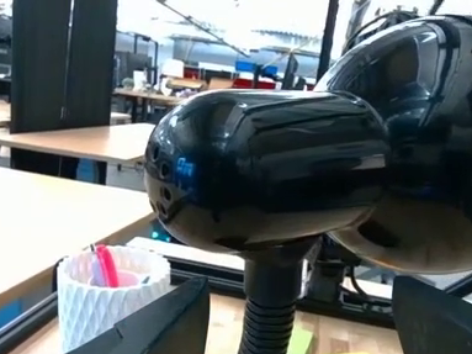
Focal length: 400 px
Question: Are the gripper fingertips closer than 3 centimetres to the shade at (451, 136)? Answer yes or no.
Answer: no

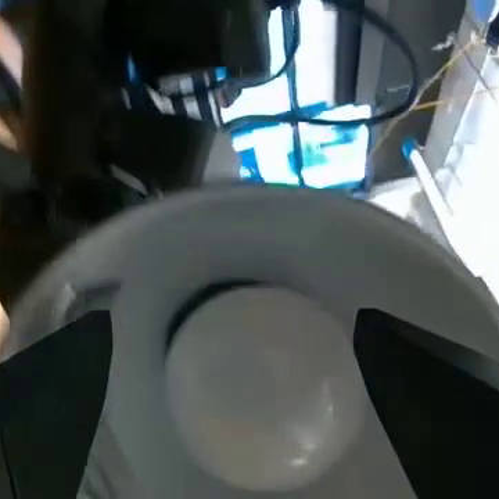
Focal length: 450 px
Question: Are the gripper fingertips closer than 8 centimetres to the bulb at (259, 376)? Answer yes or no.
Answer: yes

